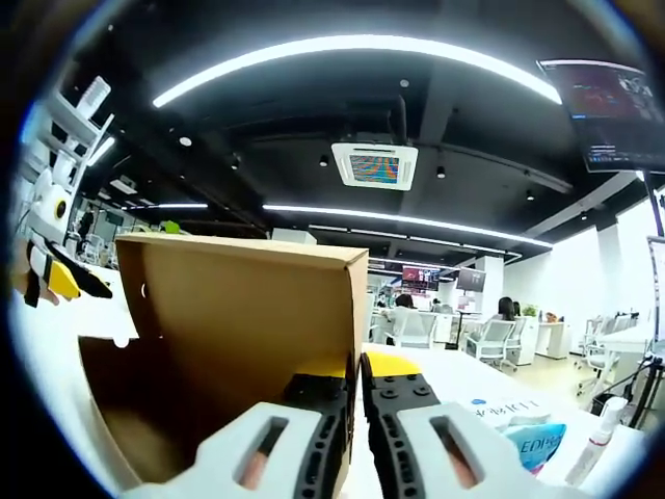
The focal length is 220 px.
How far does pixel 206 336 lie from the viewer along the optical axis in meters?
0.108

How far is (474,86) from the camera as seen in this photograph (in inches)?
55.34

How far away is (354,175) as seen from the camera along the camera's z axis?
2.748 meters

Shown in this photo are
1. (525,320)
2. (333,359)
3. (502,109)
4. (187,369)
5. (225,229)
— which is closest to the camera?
(333,359)

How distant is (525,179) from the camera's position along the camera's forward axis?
2417 mm

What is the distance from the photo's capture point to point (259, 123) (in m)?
2.222

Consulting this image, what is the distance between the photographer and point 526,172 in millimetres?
2275

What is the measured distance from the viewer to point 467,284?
10.466 ft

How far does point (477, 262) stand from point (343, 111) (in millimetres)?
5299

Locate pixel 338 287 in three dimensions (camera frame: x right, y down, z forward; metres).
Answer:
(-0.005, 0.014, 0.088)

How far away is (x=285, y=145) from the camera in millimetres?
2630

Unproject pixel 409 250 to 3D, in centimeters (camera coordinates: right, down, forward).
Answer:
(154.6, -9.4, 553.6)

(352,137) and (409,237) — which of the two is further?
(409,237)

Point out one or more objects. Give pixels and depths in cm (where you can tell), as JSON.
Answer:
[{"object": "brown cardboard lid", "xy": [244, 312], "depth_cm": 9.9}, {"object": "small white tube", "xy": [592, 447]}, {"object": "blue-and-white printed packet", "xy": [535, 442]}]

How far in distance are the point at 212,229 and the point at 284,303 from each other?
6097mm

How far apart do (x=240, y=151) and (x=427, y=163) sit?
8.963 ft

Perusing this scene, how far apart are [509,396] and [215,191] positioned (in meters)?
4.907

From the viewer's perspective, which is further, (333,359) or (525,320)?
(525,320)
